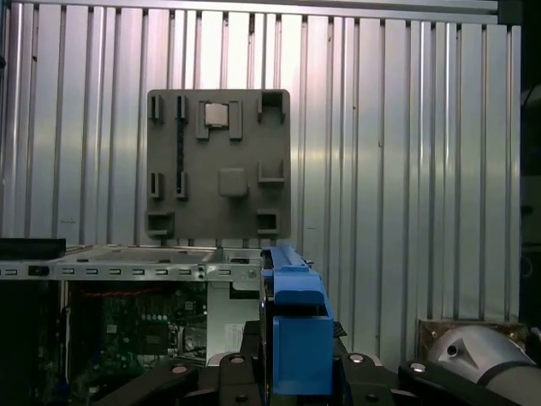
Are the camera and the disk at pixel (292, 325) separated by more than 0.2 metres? No
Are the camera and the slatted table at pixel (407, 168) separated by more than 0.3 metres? Yes
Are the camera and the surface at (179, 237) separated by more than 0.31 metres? Yes
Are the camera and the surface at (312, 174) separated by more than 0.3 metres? Yes
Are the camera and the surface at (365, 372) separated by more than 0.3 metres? No
